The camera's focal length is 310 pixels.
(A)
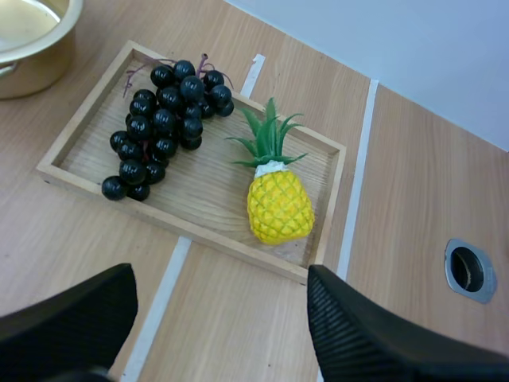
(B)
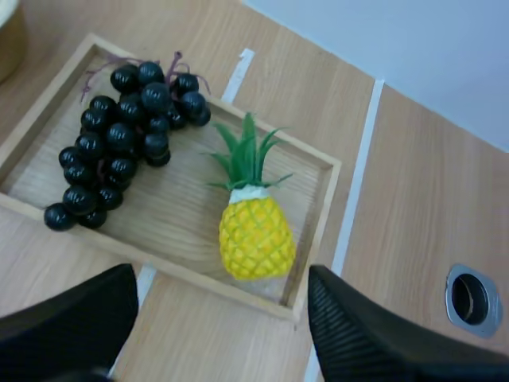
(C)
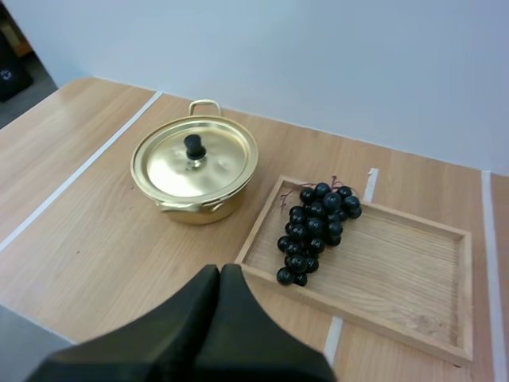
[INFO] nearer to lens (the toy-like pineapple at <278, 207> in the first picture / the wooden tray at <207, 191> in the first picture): The toy-like pineapple
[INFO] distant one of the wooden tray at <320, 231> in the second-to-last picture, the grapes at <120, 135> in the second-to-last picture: The wooden tray
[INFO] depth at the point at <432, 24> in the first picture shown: 14.0 in
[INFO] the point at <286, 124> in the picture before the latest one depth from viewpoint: 13.1 in
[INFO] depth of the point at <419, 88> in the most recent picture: 17.1 in
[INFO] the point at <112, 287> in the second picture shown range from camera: 3.9 in
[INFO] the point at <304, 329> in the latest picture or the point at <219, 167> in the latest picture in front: The point at <304, 329> in the latest picture
